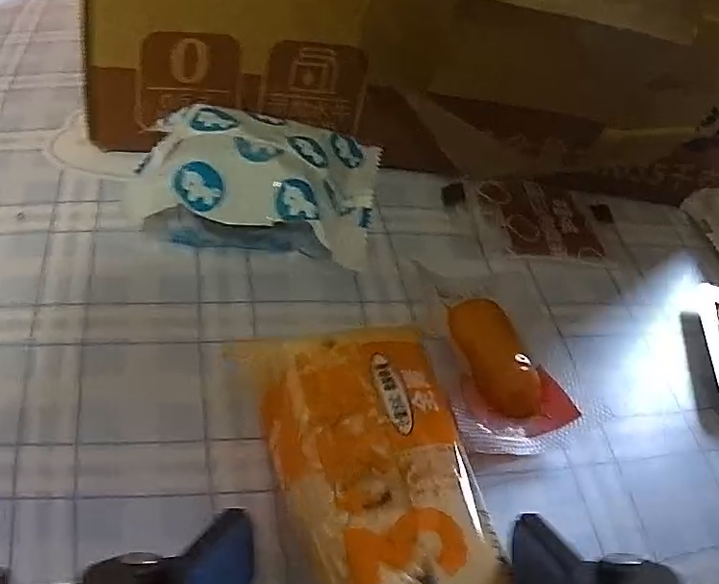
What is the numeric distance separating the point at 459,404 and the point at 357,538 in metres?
0.07

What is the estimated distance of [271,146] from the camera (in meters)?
0.22

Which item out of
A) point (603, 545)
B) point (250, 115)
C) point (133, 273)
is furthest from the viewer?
point (250, 115)

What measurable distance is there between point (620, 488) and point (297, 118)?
16.7 cm

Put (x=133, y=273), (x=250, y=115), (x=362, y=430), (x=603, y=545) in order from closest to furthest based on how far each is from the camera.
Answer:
(x=362, y=430)
(x=603, y=545)
(x=133, y=273)
(x=250, y=115)

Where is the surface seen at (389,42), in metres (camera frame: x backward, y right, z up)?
(-0.234, 0.010, 0.085)

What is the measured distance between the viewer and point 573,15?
0.753 feet

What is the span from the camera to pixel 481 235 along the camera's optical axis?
0.26m

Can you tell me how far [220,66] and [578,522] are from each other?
0.19 metres

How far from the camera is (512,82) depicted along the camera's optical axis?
24.9 cm

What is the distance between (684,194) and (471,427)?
0.598 feet

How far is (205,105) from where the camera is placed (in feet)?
0.77

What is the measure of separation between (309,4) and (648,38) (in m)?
0.12

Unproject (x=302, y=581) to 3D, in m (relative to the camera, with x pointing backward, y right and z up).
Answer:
(-0.158, -0.014, -0.067)

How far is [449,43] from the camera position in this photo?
0.771ft

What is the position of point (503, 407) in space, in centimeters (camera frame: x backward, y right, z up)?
(-19.6, 4.0, -3.2)

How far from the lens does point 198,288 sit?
0.715 ft

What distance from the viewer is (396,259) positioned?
0.801 feet

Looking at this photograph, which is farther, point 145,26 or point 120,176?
point 120,176

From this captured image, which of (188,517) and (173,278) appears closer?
(188,517)

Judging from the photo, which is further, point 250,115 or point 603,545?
point 250,115

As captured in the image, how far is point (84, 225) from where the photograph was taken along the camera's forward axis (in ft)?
0.75

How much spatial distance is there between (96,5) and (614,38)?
18.0 cm
